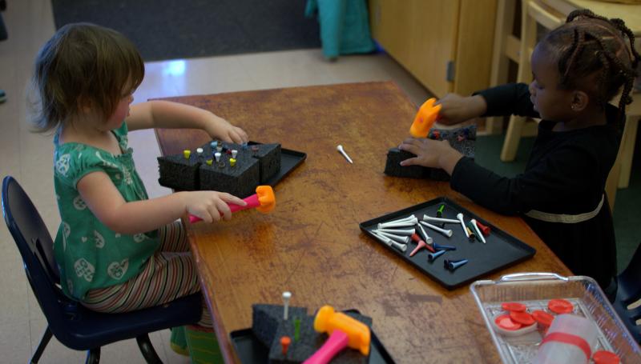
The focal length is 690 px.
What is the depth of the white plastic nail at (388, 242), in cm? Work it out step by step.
Opposite edges: (370, 232), (406, 250)
Real size ~ 6.9 cm
Apparent size = sqrt((406 - 370)**2 + (250 - 232)**2) = 40 px
Depth = focal length * real size / apparent size = 690 * 6.9 / 40 = 119.0 cm
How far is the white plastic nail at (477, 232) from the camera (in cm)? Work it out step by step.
Opposite edges: (472, 218), (484, 243)
Real size ~ 5.0 cm
Apparent size = sqrt((484 - 472)**2 + (243 - 218)**2) = 28 px
Depth = focal length * real size / apparent size = 690 * 5.0 / 28 = 123.2 cm
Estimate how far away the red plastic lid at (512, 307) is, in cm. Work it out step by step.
Opposite edges: (501, 306), (526, 307)
Real size ~ 3.8 cm
Apparent size = sqrt((526 - 501)**2 + (307 - 306)**2) = 25 px
Depth = focal length * real size / apparent size = 690 * 3.8 / 25 = 104.9 cm
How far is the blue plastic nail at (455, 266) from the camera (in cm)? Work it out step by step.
Opposite edges: (443, 263), (467, 262)
Real size ~ 4.0 cm
Apparent size = sqrt((467 - 443)**2 + (263 - 262)**2) = 24 px
Depth = focal length * real size / apparent size = 690 * 4.0 / 24 = 115.0 cm
